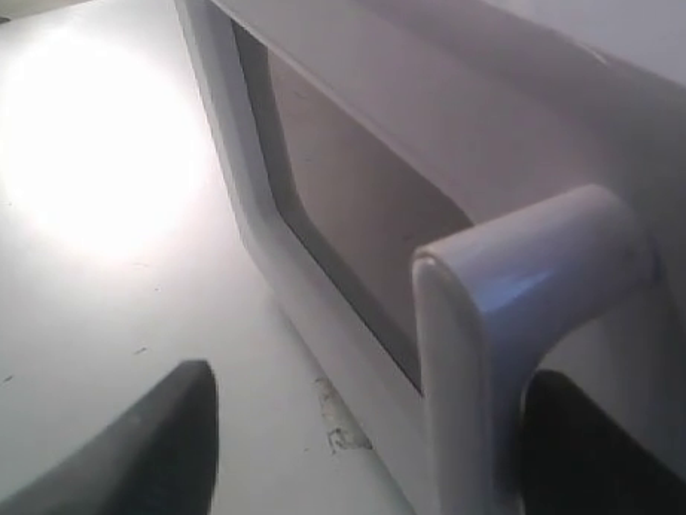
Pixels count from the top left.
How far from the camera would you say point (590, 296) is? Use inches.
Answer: About 4 inches
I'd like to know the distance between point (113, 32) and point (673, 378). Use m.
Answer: About 0.81 metres
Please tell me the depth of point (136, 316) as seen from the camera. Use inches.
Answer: About 18 inches
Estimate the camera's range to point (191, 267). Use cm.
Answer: About 48 centimetres
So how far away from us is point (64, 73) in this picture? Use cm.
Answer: About 75 centimetres
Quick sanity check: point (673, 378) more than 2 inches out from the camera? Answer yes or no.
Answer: Yes
